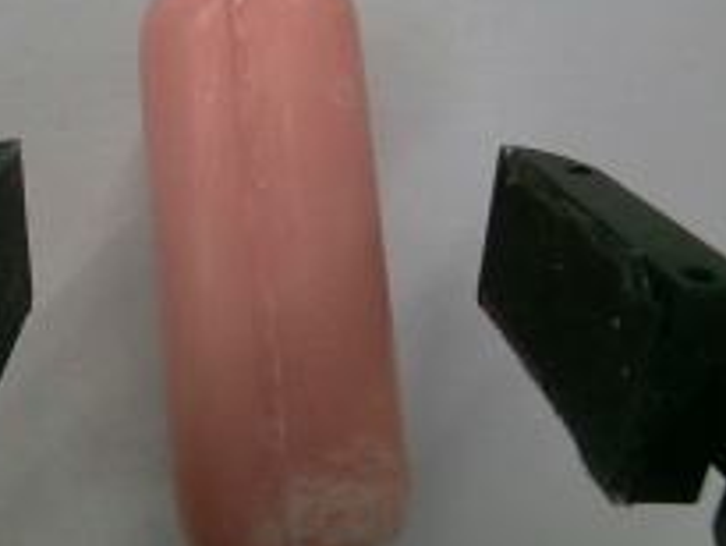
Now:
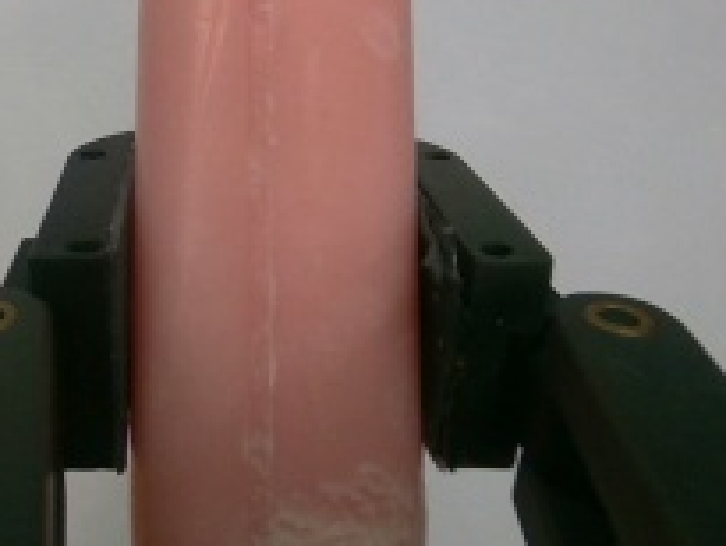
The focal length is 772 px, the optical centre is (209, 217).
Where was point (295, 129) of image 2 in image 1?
moved
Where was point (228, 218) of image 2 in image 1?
moved
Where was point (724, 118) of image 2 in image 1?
out of view
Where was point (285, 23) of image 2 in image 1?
moved
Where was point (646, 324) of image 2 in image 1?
on the gripper
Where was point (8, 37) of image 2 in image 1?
out of view
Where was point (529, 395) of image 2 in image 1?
on the gripper
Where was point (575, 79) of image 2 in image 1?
out of view
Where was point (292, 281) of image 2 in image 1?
moved
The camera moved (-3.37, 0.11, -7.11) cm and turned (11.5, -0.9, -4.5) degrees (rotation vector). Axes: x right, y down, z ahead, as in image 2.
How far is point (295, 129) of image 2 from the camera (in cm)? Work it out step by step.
Match in image 1: it moved, so can't triangulate
Estimated depth ≈ 7.0 cm
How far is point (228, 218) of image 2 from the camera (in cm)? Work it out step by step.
Match in image 1: it moved, so can't triangulate
Estimated depth ≈ 7.1 cm
